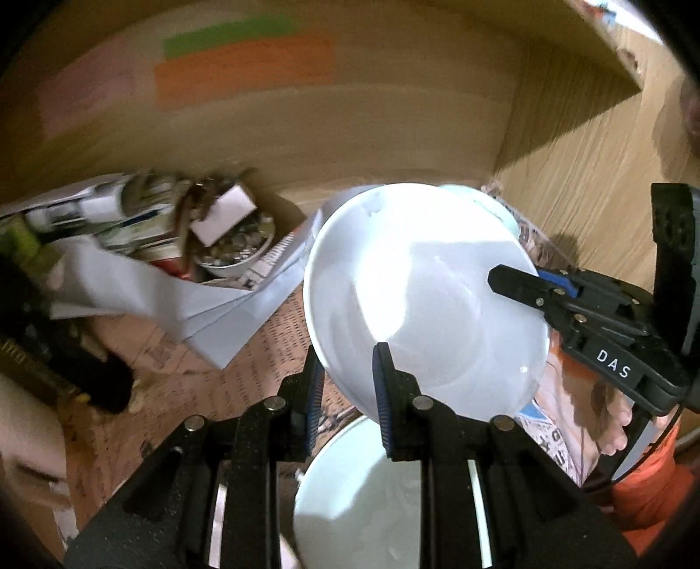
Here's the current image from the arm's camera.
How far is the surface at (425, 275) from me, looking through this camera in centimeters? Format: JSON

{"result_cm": 18.1}

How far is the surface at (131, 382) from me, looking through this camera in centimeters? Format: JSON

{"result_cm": 20.1}

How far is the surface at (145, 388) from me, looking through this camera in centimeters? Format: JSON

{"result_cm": 19.9}

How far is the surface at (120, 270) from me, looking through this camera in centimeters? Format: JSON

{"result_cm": 17.6}

